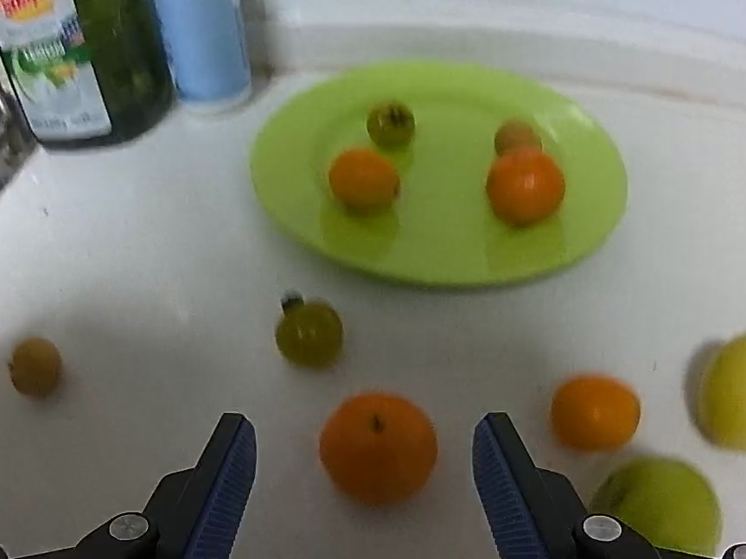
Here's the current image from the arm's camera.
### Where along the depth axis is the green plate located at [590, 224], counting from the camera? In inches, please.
Looks like 10.1 in.

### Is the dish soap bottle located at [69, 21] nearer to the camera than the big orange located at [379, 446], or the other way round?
The closer one is the big orange.

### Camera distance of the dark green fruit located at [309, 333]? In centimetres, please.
Somewhere near 21.5 cm.

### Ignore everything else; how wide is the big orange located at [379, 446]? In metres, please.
0.041 m, roughly.

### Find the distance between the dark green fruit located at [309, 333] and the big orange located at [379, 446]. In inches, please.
The distance is about 2.5 in.

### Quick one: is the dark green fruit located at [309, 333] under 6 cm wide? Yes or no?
yes

